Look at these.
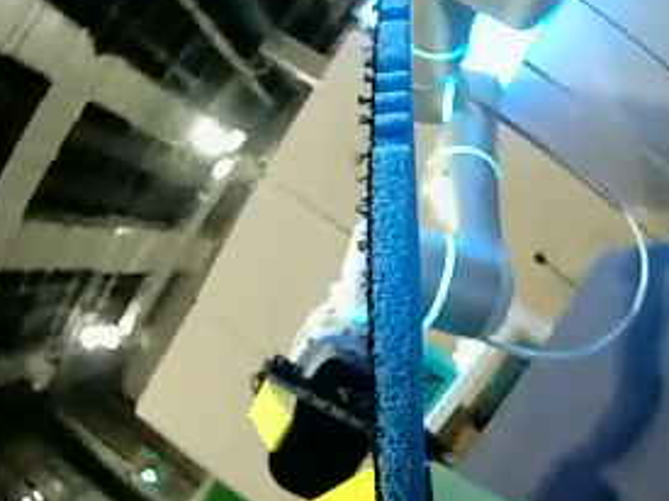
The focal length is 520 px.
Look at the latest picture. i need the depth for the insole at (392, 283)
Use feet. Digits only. 0.3
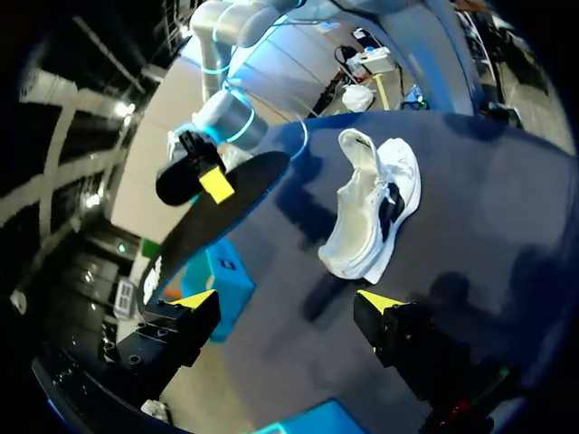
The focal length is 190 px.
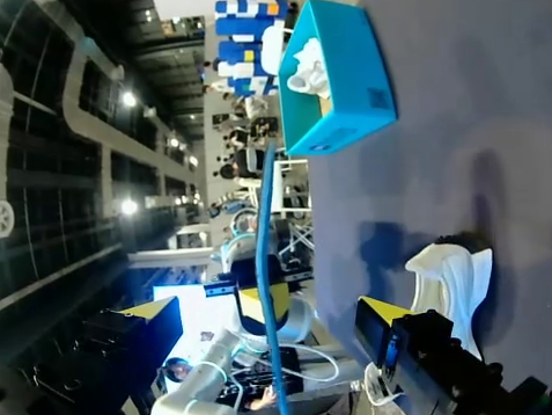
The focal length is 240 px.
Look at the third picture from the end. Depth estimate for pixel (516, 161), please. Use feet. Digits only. 6.9
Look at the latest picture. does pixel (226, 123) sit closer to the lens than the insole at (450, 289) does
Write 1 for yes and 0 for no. 0
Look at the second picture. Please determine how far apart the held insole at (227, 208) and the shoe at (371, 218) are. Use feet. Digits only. 0.6
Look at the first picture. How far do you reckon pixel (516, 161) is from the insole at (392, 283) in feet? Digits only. 7.2
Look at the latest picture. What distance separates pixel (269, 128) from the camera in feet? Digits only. 15.9
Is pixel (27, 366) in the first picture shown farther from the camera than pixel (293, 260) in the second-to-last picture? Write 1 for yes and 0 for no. 1
